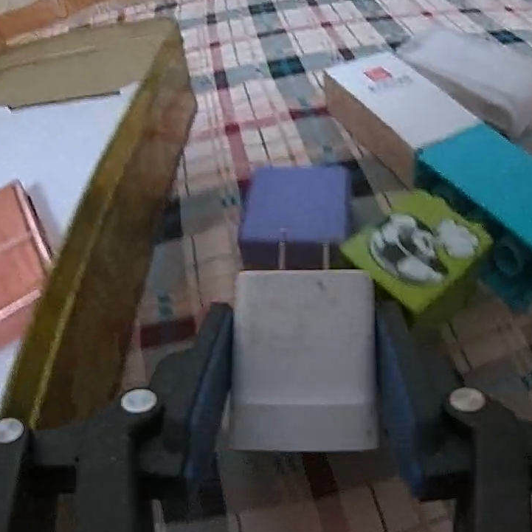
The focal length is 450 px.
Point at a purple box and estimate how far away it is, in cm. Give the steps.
Pixel: (293, 204)
Edge pixels: (242, 217), (349, 217)
Size in the image = 349 - 242 = 107 px
True size ≈ 3.8 cm
Depth = focal length · true size / size in the image = 450 · 3.8 / 107 = 16.0 cm
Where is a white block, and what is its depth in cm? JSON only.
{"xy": [305, 371], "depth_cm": 10.3}
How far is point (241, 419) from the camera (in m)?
0.098
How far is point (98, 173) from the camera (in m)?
0.131
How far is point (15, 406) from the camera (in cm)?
8.0
